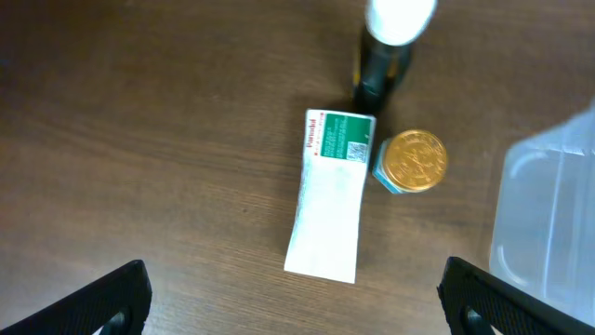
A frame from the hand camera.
Along the gripper's forward direction, how far do the fingertips have left to the small gold-lidded jar at (412, 159)?
A. 22 cm B. 11 cm
B.
Where do I need to move, side to side and up and down, to be pointing at the dark bottle at (397, 18)?
A. 5 cm left, 7 cm down B. 5 cm left, 7 cm up C. 5 cm right, 7 cm up D. 5 cm right, 7 cm down
C.
hand lined up w/ the small gold-lidded jar at (412, 159) to within 3.1 cm?
A. Yes B. No
B.
How far does the hand need to go straight ahead to be even with the dark bottle at (397, 18)?
A. 14 cm B. 9 cm C. 6 cm D. 4 cm
B.
